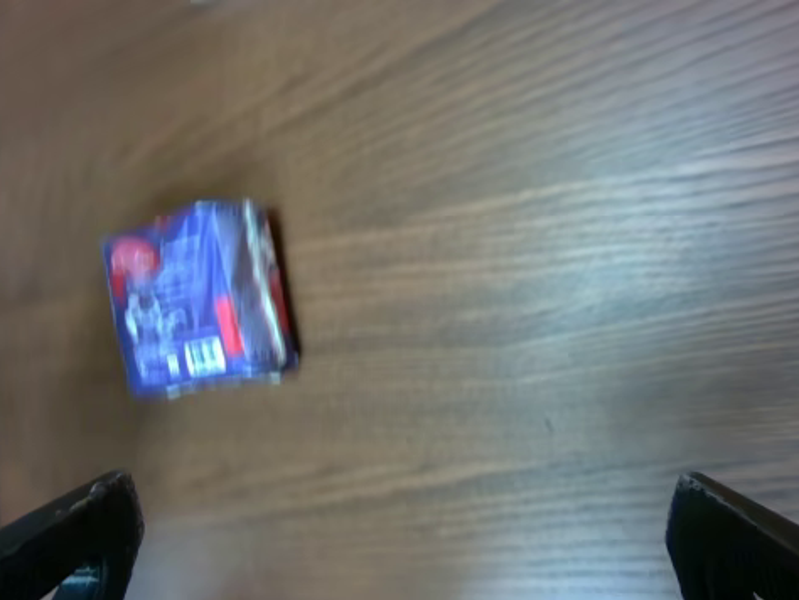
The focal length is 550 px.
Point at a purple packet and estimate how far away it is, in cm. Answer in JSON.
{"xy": [198, 304], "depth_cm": 36.9}
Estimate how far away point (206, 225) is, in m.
0.363
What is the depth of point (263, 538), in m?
0.422
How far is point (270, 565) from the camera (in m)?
0.420
